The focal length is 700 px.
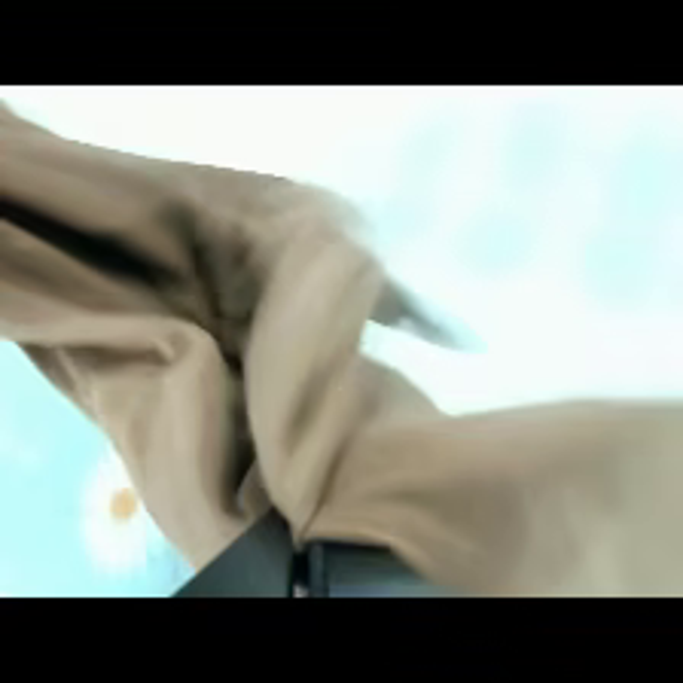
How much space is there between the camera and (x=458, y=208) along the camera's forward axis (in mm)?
499

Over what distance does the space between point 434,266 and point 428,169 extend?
0.07 m

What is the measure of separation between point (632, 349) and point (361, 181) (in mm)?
235

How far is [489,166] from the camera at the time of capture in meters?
0.49

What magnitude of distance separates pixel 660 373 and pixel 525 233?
12.5 cm

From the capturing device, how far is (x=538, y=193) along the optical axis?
1.541 ft

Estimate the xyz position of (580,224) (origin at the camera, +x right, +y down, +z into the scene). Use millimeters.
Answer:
(184, -101, 454)

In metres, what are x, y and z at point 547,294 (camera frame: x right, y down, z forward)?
(0.166, -0.057, 0.463)

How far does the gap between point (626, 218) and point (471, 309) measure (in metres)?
0.11

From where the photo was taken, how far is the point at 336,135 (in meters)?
0.56

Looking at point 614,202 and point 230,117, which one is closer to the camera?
point 614,202

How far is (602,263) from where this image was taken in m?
0.45

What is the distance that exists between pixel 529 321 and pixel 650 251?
8.3 centimetres

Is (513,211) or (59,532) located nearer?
(513,211)

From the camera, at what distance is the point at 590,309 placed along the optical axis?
17.69 inches

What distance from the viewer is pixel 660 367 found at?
1.404 ft

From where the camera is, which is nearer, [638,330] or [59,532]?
[638,330]

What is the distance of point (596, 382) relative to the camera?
0.45m

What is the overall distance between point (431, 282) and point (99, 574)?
0.40 m

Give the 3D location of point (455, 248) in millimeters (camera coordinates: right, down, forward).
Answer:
(113, -93, 498)

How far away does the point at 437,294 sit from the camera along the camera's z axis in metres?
0.50
